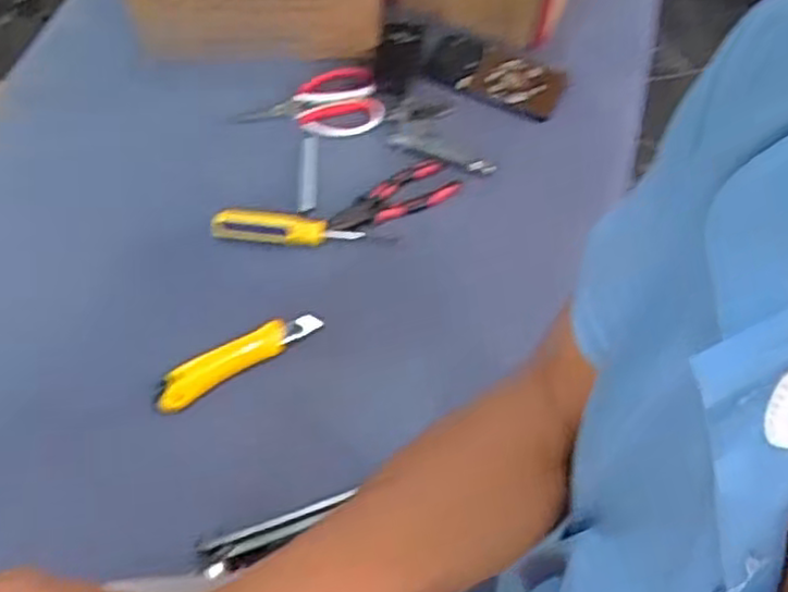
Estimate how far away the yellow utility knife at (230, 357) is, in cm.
75.9
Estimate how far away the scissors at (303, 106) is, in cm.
90.0
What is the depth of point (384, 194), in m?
0.836
